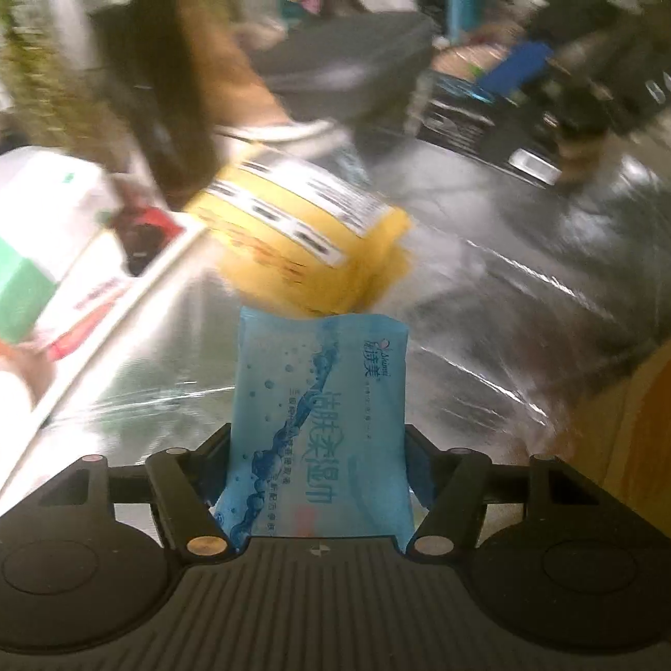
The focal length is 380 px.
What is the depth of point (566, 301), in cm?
22.7
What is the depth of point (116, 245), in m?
0.240
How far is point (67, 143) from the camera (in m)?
0.264
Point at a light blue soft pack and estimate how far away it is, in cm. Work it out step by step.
Pixel: (318, 464)
Endpoints: (232, 428), (404, 428)
Span in the image = 404 - 232 = 172 px
True span ≈ 6.2 cm
Depth = focal length · true span / span in the image = 380 · 6.2 / 172 = 13.7 cm
